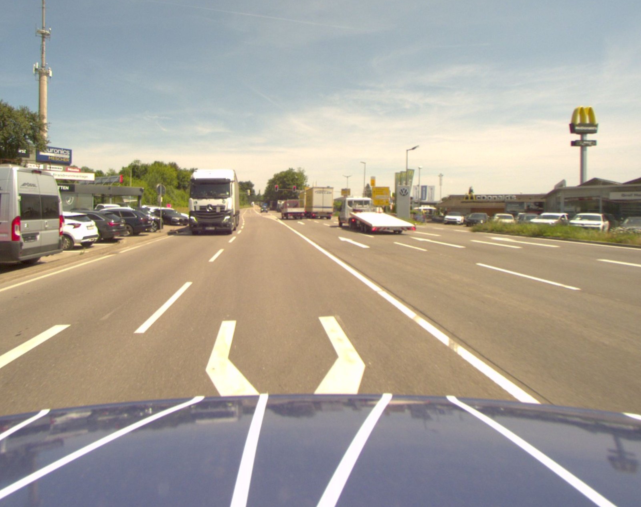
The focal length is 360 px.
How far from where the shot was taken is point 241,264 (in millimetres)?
10397

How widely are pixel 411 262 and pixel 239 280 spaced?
16.8 ft

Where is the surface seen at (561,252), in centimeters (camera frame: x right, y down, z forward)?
(780, -15, 1365)

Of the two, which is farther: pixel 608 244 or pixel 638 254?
pixel 608 244

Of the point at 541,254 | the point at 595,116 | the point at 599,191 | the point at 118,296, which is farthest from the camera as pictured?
the point at 595,116

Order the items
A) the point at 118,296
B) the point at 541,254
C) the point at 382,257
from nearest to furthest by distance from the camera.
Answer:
the point at 118,296, the point at 382,257, the point at 541,254

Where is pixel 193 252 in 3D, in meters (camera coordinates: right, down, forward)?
(-4.91, -0.05, 13.29)

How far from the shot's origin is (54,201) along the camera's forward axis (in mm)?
9265

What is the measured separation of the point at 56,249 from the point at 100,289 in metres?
3.80

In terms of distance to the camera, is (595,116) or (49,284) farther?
(595,116)

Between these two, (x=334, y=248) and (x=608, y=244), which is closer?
(x=334, y=248)

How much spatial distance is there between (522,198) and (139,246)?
51.9 meters

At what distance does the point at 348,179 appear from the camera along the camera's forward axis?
256 feet

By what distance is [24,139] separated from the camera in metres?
45.2

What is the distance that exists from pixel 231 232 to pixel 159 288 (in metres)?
13.9

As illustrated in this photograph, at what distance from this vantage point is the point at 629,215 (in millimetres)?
31211

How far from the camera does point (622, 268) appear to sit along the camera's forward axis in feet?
34.6

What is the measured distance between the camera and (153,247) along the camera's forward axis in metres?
14.6

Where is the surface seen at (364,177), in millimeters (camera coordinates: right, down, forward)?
(6411, -12087, 58201)

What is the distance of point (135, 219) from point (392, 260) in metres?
13.7

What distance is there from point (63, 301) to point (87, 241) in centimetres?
803

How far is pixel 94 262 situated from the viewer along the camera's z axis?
1070 cm

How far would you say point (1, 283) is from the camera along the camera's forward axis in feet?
23.4
